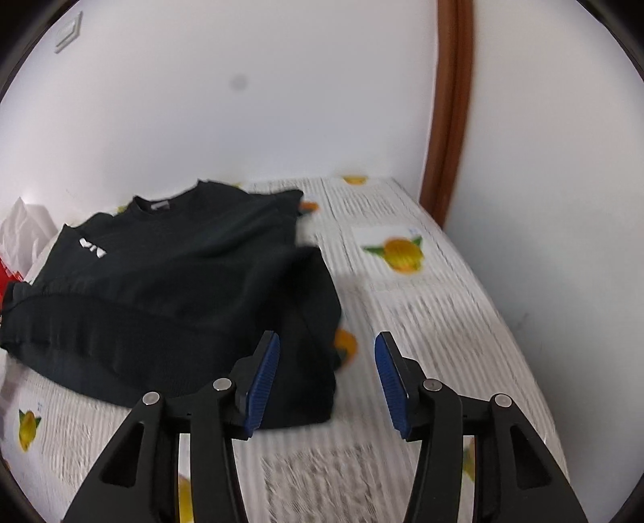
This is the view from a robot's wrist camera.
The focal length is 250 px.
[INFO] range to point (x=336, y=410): 167 millimeters
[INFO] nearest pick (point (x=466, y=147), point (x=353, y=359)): point (x=353, y=359)
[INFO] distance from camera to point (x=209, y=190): 369 millimeters
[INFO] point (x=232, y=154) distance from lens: 401 millimeters
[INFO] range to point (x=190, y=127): 344 millimeters
